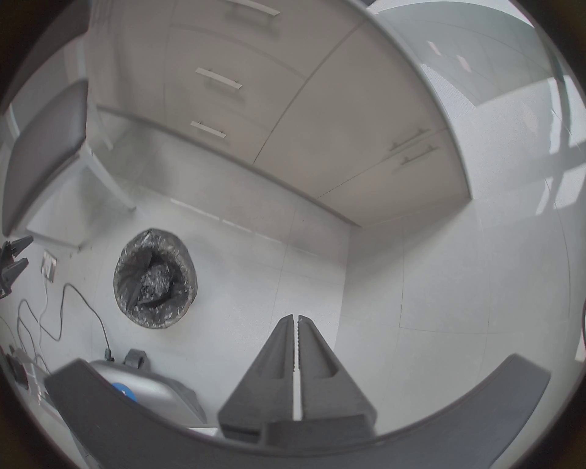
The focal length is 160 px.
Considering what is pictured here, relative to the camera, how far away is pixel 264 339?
65.9 cm

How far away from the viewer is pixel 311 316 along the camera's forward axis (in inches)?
32.12

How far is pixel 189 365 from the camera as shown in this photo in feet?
1.502
